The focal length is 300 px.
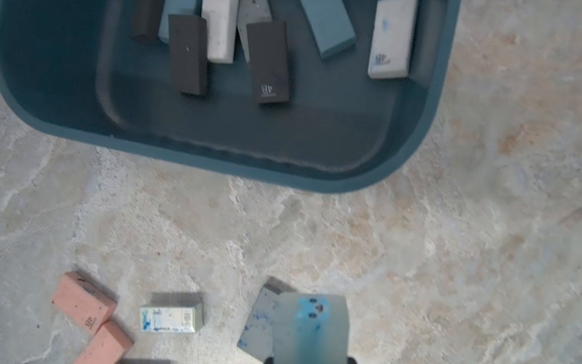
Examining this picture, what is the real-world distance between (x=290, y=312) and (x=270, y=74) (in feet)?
0.512

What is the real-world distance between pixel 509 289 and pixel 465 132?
99mm

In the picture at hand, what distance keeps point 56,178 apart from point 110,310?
10.7 centimetres

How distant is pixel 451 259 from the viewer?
186 millimetres

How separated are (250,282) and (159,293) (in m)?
0.071

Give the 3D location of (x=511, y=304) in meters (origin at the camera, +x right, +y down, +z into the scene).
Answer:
(0.142, 0.074, 0.176)

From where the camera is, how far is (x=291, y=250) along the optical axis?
208 mm

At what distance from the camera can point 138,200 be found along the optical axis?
23.4 cm

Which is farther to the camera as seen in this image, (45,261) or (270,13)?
(45,261)

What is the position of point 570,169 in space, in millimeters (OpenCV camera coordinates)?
(177, -7, 175)

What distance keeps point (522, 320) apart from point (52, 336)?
0.345 meters

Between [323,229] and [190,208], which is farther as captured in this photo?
[190,208]

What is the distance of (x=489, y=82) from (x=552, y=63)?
0.129ft

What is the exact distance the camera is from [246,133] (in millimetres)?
217

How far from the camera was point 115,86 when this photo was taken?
0.788ft

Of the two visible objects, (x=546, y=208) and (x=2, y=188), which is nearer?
(x=546, y=208)

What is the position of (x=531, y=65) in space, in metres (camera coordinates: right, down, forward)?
(0.155, -0.070, 0.185)

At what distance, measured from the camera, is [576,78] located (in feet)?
0.586

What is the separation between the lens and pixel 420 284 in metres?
0.188

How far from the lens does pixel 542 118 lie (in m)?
0.181

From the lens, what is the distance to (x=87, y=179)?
0.802 feet
